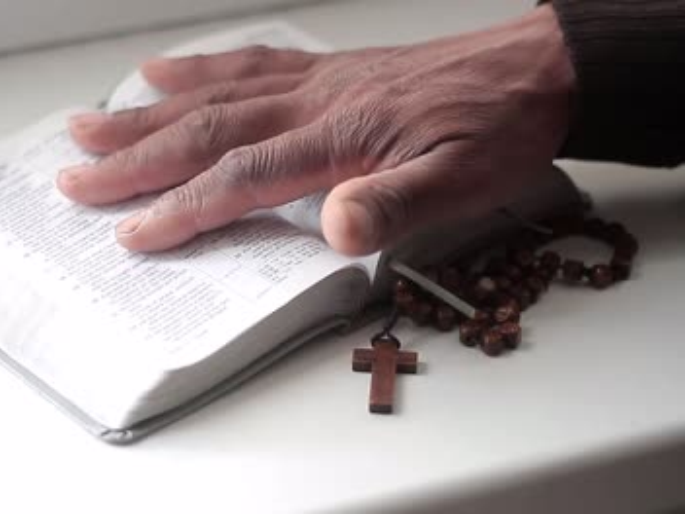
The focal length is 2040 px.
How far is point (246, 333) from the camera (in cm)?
66.8
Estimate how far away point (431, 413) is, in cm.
66.1
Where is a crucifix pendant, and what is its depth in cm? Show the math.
Location: (384, 370)
Edges: (380, 413), (388, 335)
Apparent size = √((388 − 380)² + (413 − 335)²) = 78 px
Real size ≈ 2.6 cm
Depth = focal length × real size ÷ apparent size = 2040 × 2.6 ÷ 78 = 68.0 cm
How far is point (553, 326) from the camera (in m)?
0.70
